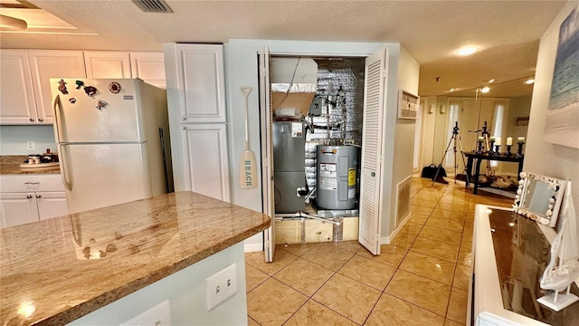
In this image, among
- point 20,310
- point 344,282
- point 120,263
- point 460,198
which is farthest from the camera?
point 460,198

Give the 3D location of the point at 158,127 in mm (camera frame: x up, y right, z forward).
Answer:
(367, -1343, 2438)

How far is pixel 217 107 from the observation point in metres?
2.35

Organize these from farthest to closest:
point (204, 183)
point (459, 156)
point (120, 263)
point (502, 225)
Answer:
point (459, 156) > point (204, 183) > point (502, 225) > point (120, 263)

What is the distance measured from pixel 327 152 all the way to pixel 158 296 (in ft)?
7.57

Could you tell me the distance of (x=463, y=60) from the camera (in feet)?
9.45

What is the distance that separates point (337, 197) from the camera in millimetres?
2818

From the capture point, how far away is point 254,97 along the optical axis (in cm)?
232

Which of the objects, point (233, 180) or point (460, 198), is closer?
point (233, 180)

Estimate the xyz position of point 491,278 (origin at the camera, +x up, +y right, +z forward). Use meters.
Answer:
(-0.46, 0.81, 0.95)

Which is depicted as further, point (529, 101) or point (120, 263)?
point (529, 101)

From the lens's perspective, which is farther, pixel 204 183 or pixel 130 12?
pixel 204 183

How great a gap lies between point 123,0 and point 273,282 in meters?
2.34

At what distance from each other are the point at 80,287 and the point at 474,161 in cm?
627

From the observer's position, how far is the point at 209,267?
75 cm

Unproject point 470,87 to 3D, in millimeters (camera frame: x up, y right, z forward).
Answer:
(1475, 3542, 4633)

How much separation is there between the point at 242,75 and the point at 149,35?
34.2 inches

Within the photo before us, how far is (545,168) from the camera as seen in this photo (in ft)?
5.77

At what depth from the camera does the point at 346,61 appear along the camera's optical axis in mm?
2959

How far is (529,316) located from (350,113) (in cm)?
269

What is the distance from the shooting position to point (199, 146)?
7.82 ft

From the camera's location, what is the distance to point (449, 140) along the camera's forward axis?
18.7 feet

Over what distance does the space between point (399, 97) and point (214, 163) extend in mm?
2032
